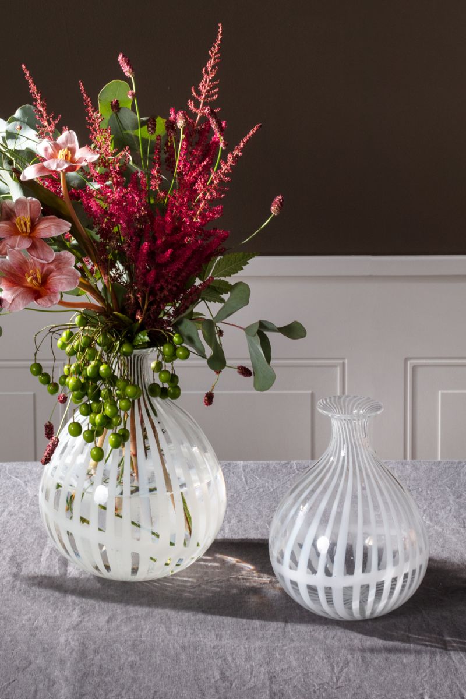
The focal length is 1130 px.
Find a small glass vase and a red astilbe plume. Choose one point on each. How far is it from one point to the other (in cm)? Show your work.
Small glass vase: at (136, 493), depth ≈ 124.7 cm
Red astilbe plume: at (207, 79), depth ≈ 119.5 cm
Difference across the image ≈ 45.3 cm
Depth difference = 124.7 - 119.5 = 5.2 cm
Straight-line distance = √(difference across the image² + depth difference²) = √(45.3² + 5.2²) = 45.6 cm
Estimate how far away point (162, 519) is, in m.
1.252
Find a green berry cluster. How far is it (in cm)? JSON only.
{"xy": [107, 380], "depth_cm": 123.3}
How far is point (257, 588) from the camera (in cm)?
130.5
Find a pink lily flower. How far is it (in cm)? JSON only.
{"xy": [60, 156], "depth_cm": 118.5}
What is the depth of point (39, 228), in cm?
114.1
